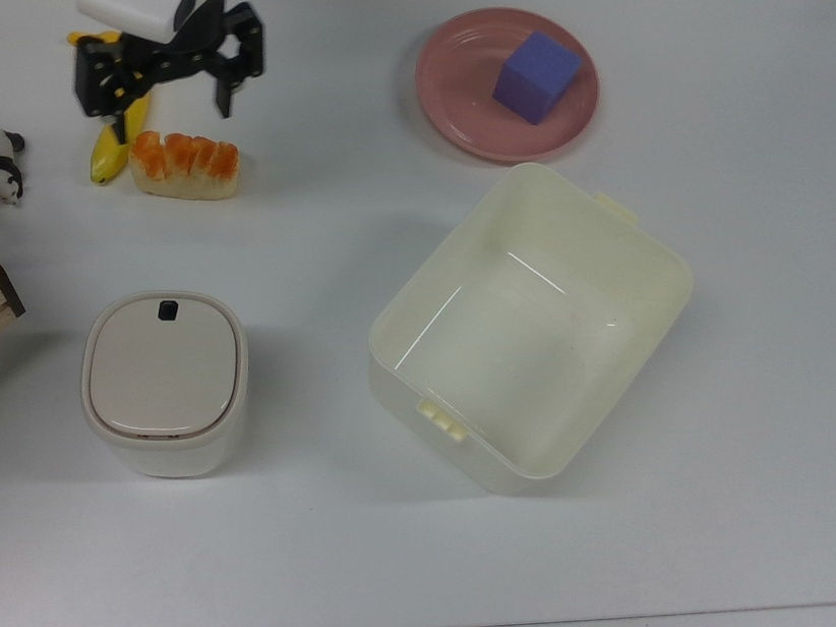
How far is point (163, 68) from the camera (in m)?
0.674
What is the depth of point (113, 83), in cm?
70.3
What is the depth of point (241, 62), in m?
0.735
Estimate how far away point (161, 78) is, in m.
0.696
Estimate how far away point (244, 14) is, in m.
0.695
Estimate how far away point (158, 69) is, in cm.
67.4
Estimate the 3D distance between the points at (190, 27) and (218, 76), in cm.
8.8
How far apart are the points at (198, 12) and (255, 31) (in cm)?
8.4
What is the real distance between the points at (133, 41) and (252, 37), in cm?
9.8
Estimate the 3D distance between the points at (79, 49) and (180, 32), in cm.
8.4
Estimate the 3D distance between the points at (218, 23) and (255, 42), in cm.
6.6
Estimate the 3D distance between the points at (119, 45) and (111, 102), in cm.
5.0
